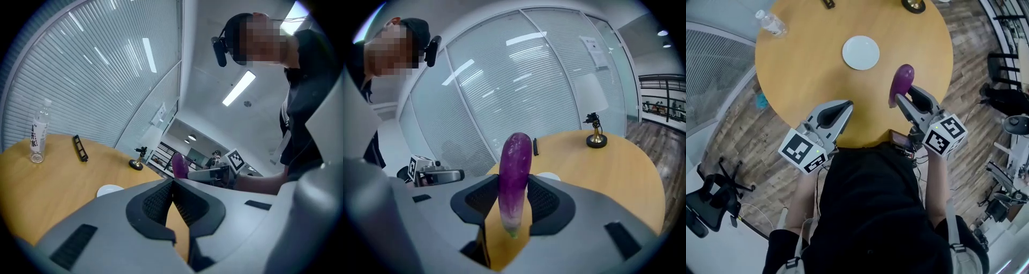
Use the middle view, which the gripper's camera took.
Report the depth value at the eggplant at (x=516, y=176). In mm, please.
100 mm
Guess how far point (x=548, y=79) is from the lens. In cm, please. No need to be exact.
67 cm
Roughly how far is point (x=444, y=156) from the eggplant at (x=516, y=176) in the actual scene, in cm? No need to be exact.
149 cm
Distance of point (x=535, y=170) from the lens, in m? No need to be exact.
0.44 m
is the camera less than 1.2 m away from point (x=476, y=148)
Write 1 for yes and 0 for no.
1
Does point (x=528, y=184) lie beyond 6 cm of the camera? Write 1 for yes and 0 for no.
1
